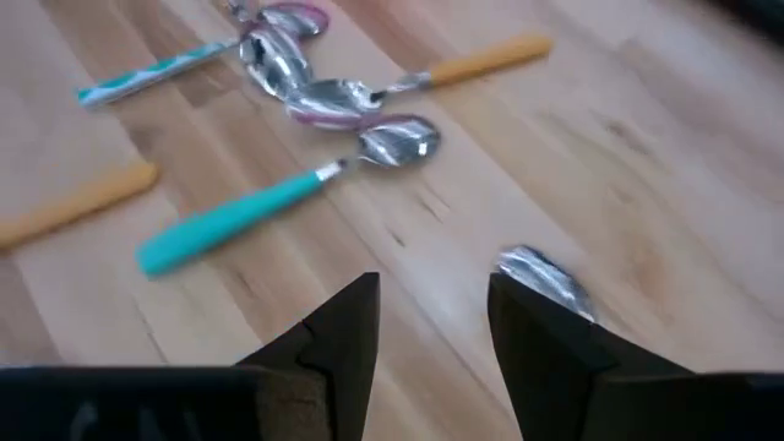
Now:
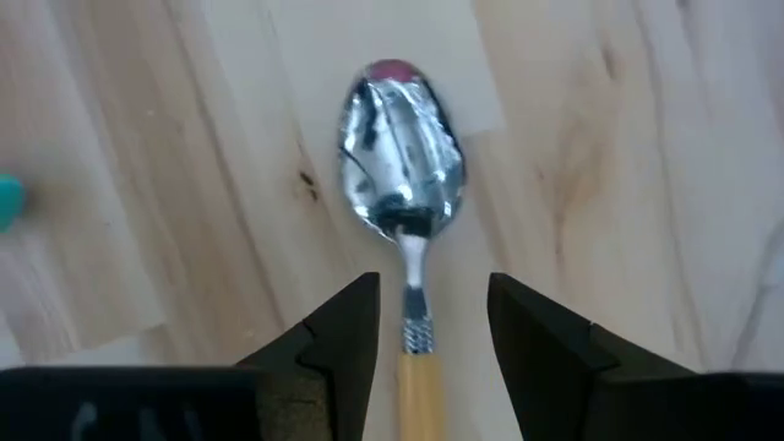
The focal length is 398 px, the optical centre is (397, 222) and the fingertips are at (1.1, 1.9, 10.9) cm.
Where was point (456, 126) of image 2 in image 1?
[551, 258]
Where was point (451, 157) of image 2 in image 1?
[565, 279]
